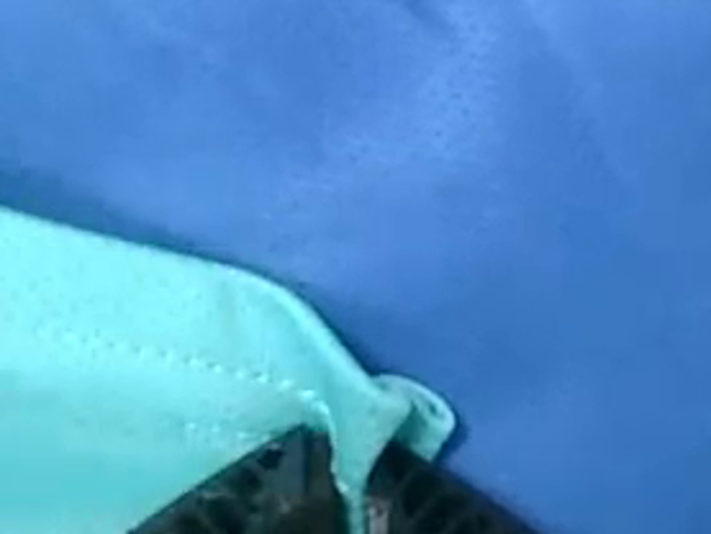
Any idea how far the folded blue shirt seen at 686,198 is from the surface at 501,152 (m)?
0.019 meters
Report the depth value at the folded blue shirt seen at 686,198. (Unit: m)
0.117 meters
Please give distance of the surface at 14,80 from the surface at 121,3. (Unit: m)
0.013 meters
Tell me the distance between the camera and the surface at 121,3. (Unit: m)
0.114 meters
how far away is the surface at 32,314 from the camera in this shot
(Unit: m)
0.116 meters
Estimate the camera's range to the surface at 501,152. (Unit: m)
0.116 meters
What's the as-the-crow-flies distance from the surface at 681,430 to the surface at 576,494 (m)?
0.013 meters
